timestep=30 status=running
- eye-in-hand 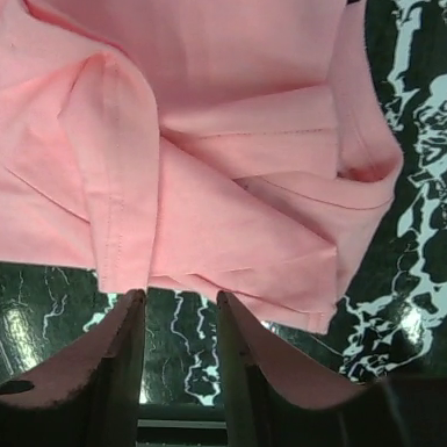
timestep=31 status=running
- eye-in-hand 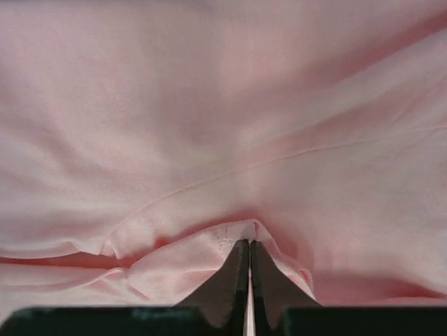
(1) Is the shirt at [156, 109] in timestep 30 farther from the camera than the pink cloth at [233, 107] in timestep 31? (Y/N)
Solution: Y
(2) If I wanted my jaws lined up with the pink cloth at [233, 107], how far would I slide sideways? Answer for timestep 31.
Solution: 0.6 centimetres to the left
